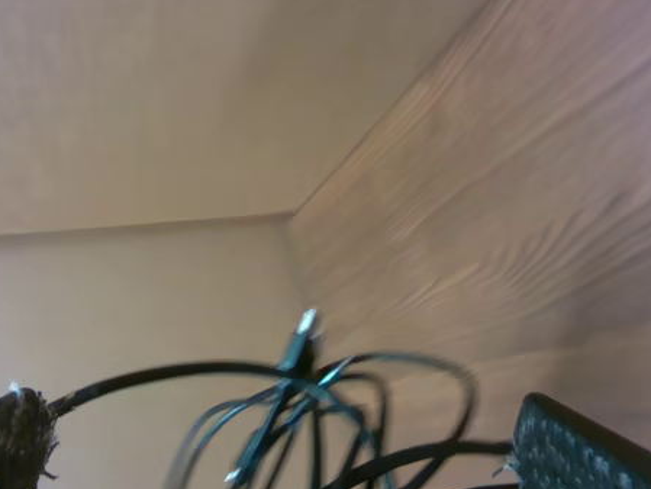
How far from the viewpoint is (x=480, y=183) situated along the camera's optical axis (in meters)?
0.59

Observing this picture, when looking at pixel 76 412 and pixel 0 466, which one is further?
pixel 76 412

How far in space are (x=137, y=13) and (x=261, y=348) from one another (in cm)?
68.2

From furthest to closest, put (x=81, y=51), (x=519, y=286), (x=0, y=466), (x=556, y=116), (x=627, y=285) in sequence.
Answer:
(x=519, y=286) → (x=556, y=116) → (x=627, y=285) → (x=81, y=51) → (x=0, y=466)

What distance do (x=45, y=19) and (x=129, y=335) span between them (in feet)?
1.94

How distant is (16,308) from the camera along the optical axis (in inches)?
30.22

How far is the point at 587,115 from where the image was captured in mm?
470

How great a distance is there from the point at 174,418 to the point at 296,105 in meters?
0.58

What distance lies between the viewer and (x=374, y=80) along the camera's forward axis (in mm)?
628

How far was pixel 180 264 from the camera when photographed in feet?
3.03

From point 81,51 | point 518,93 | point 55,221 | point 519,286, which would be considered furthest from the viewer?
point 55,221

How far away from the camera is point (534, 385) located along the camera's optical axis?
1.856ft

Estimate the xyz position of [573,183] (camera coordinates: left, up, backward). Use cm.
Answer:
(-24.8, 6.1, -49.2)

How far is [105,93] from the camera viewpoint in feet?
1.60

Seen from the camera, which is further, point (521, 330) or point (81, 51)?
point (521, 330)

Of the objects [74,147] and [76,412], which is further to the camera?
[76,412]

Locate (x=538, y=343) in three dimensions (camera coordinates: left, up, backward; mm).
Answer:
(-240, -112, -552)

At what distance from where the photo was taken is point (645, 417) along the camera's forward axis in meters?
0.47

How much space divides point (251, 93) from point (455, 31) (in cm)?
25.9

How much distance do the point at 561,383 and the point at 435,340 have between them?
19.1 centimetres

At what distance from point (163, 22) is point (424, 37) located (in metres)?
0.31

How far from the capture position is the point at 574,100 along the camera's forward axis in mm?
478

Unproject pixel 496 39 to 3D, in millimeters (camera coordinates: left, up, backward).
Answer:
(-191, 230, -542)
